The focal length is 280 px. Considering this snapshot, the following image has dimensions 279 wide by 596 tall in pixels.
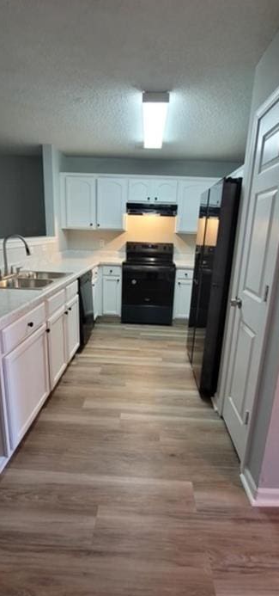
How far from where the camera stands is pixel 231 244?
6.68ft

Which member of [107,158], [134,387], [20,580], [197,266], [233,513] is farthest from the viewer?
[107,158]

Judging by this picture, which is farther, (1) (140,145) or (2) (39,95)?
(1) (140,145)

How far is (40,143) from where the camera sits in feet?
11.9

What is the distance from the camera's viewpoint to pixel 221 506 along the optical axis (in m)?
1.49

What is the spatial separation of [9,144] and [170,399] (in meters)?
3.75

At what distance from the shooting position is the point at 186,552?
1.27 m

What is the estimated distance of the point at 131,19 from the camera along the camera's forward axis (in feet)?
4.66

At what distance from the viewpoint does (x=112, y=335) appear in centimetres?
366

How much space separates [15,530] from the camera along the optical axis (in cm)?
134

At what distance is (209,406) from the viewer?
7.61 ft

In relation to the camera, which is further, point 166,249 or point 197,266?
point 166,249

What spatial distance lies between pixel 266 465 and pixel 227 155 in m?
3.71

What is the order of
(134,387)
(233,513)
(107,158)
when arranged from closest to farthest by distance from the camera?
(233,513), (134,387), (107,158)

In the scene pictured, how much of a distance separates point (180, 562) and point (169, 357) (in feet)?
6.46

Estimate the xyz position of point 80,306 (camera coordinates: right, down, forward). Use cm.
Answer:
(-64, 9, 304)

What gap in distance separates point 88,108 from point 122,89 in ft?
1.61

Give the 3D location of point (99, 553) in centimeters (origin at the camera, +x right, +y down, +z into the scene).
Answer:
(-18, 113, 125)

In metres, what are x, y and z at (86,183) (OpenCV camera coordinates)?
(-0.77, -1.64, 4.03)

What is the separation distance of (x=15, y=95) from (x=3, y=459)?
8.79ft

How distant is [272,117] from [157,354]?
7.84 feet

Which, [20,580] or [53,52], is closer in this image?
[20,580]

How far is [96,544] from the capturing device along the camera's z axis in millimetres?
1289
